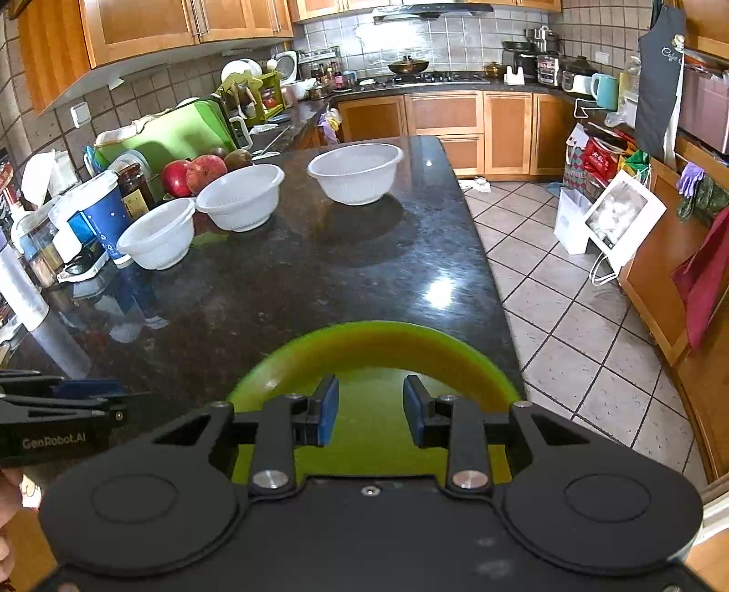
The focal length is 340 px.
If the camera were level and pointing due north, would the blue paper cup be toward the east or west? West.
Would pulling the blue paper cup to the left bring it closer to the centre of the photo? No.
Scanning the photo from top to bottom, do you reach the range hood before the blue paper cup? Yes.
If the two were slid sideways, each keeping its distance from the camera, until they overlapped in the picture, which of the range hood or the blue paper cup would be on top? The blue paper cup.
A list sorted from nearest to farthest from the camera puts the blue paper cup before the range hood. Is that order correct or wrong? Correct.
